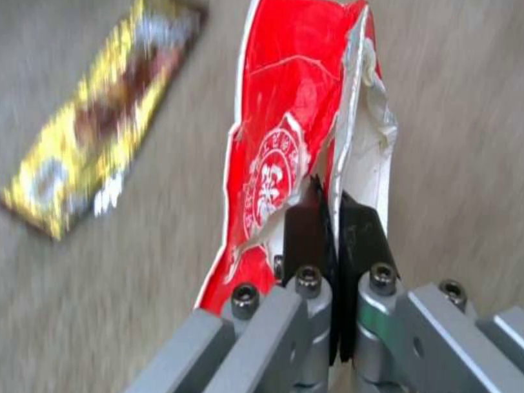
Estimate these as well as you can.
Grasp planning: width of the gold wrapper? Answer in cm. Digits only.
7.3
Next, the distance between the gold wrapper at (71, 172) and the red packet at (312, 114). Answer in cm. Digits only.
24.1
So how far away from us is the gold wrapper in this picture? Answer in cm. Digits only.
27.0
